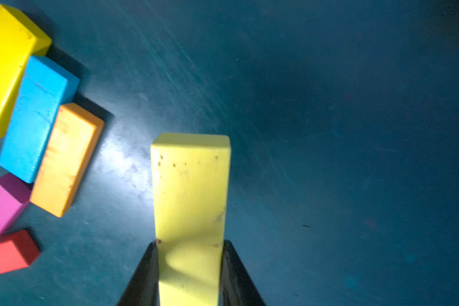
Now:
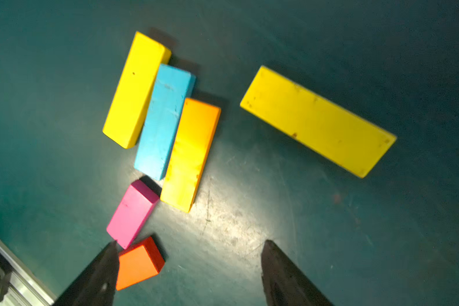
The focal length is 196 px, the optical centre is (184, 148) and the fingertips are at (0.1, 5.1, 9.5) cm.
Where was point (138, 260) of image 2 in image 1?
[5, 253]
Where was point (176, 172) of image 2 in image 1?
[48, 178]
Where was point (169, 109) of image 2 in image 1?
[40, 111]
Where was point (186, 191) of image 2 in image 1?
[59, 198]
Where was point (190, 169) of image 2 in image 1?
[64, 178]
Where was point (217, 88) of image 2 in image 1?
[104, 98]
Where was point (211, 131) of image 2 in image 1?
[87, 146]
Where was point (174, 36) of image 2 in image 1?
[54, 20]
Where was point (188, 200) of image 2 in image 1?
[61, 206]
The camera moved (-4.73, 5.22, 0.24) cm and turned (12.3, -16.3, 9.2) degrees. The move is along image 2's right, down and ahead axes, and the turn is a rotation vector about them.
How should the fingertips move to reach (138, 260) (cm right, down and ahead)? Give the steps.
Match in image 1: (5, 253)
Lens distortion: small
Corrected for the turn = (5, 253) rotated by (-12.3, 16.3, -9.2) degrees = (90, 311)
Parallax in y = 311 - 260 = 51 px
Pixels from centre = 311 - 148 = 163 px
Depth = (focal length × move down - pixels from centre × move ahead) / parallax = (196 × 5.22 - 163 × 0.24) / 51 = (1023.12 - 39.12) / 51 = 984 / 51 = 19.3 cm
Right of the camera ≈ -4.5 cm
Down from the camera ≈ 10.3 cm
From the fingertips = (right, down, depth) - fingertips = (-4.5, 10.3, 19.3) - (0.1, 5.1, 9.5) = (-4.6, 5.2, 9.8) cm
Between the fingers? no
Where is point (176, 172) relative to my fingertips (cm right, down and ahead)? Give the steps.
Match in image 1: (48, 178)
Lens distortion: small
Corrected for the turn = (48, 178) rotated by (-12.3, 16.3, -9.2) degrees = (122, 232)
Parallax in y = 232 - 172 = 60 px
Pixels from centre = 232 - 148 = 84 px
Depth = (focal length × move down - pixels from centre × move ahead) / parallax = (196 × 5.22 - 84 × 0.24) / 60 = (1023.12 - 20.16) / 60 = 1002.96 / 60 = 16.7 cm
Right of the camera = (x - centre x) × depth / focal length = (176 - 184) × 16.7 / 196 = -0.7 cm
Down from the camera = (y - centre y) × depth / focal length = (172 - 148) × 16.7 / 196 = 2.0 cm
From the fingertips = (right, down, depth) - fingertips = (-0.7, 2.0, 16.7) - (0.1, 5.1, 9.5) = (-0.8, -3.1, 7.2) cm
Between the fingers? no
